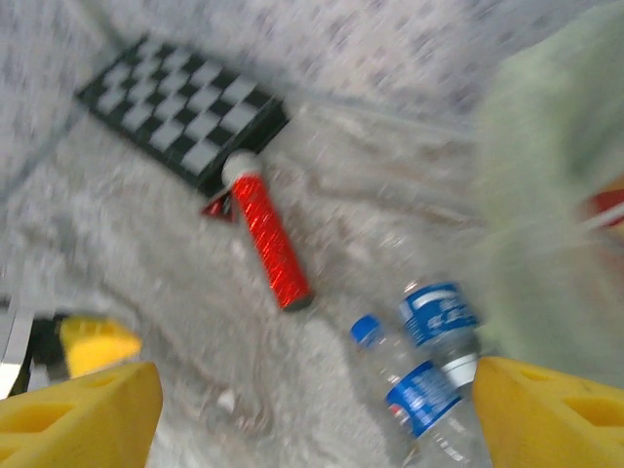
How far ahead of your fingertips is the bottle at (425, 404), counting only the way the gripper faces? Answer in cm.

About 15.5 cm.

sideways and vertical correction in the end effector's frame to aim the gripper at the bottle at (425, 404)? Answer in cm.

Right: 9.3 cm; down: 19.0 cm.

